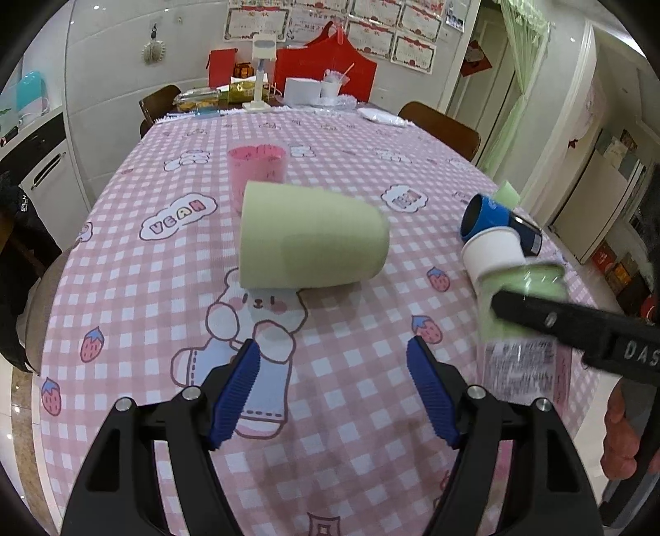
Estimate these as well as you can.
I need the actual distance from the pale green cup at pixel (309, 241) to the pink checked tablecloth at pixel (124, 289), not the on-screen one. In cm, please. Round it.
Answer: The distance of the pale green cup at pixel (309, 241) from the pink checked tablecloth at pixel (124, 289) is about 17 centimeters.
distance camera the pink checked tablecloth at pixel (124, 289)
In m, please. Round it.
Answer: Along the camera's viewing axis, the pink checked tablecloth at pixel (124, 289) is 0.17 meters out.
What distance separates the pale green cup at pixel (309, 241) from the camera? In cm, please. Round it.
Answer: From the lens, the pale green cup at pixel (309, 241) is about 16 centimeters away.
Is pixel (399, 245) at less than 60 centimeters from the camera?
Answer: yes
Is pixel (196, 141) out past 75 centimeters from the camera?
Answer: no
